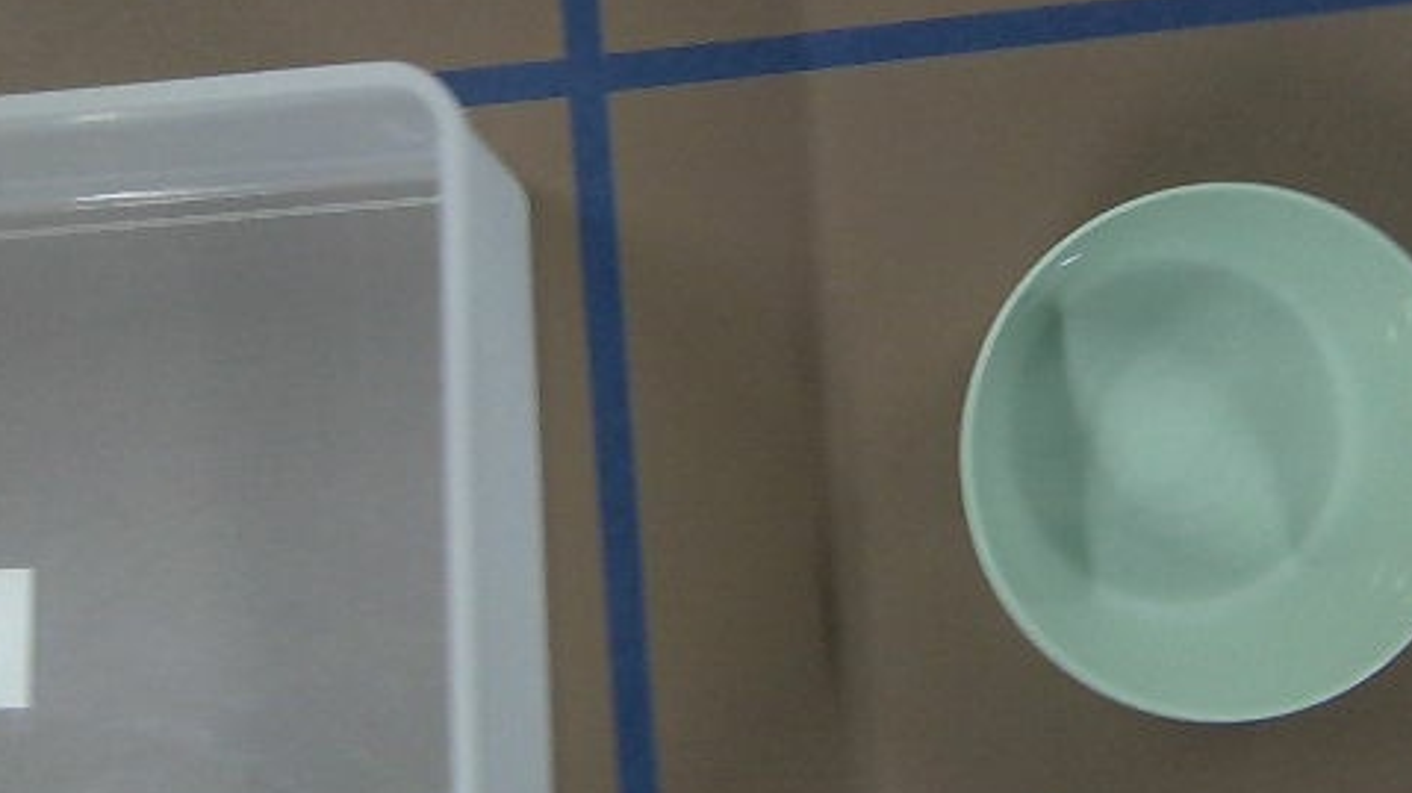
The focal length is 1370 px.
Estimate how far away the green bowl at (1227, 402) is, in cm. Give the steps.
Actual span: about 12.6 cm
Edges: (1224, 184), (1224, 720)
Apparent span = 720 - 184 = 536 px
Distance from the camera = focal length * actual span / apparent span = 1370 * 12.6 / 536 = 32.2 cm
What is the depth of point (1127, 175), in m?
0.357
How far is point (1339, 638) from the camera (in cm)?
32.8
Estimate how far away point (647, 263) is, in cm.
35.3
